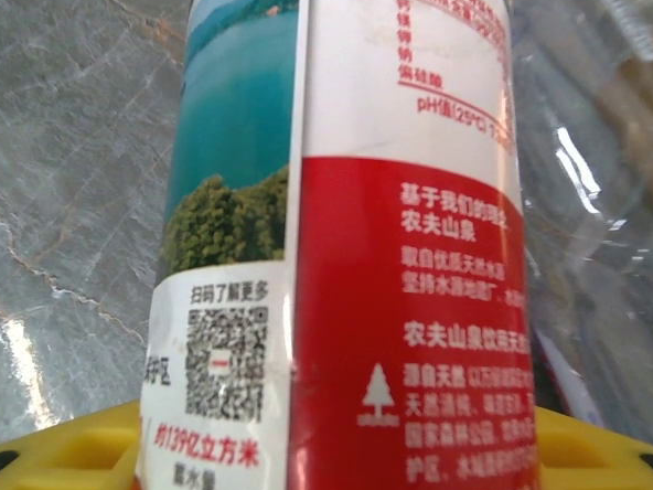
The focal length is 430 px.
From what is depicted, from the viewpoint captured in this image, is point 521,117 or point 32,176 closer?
point 32,176

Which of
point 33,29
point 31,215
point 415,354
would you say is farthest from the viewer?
point 33,29

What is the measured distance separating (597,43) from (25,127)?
21.4cm

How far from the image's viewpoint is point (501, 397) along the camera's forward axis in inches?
2.08

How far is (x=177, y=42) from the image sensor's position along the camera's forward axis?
15.4 centimetres

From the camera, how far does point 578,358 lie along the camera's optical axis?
131 mm

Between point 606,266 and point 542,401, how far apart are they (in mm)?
51

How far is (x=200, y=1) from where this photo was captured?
7.0cm

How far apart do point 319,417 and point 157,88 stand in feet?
0.449

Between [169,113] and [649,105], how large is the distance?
7.05 inches

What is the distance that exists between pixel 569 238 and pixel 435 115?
111 mm

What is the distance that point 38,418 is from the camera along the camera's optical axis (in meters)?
0.113

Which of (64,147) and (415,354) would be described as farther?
(64,147)

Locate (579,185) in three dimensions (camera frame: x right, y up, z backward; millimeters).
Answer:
(89, 21, -150)

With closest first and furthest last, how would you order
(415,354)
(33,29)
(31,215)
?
(415,354)
(31,215)
(33,29)

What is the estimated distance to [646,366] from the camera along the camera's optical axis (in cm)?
13.3

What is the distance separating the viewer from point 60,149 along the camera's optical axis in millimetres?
137

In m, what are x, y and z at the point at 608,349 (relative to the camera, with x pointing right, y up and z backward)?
(0.088, -0.032, -0.133)

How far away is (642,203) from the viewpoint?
0.495ft

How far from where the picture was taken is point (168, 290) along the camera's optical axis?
59mm

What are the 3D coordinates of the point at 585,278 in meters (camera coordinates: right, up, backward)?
(0.084, -0.011, -0.140)

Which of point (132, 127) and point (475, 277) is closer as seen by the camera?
point (475, 277)

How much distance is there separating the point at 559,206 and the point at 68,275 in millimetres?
158
